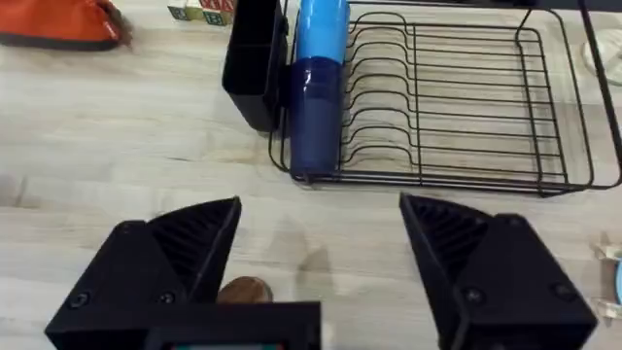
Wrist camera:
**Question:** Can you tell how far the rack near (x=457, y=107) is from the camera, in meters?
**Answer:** It's roughly 0.527 m from the lens.

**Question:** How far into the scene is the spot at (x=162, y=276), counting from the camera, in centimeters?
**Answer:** About 13.7 cm.

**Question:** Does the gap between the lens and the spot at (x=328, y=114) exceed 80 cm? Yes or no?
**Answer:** No

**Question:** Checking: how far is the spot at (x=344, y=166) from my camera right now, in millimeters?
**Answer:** 499 mm, roughly.

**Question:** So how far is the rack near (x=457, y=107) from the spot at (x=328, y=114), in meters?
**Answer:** 0.214 m

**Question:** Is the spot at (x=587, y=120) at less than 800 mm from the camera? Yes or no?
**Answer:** Yes

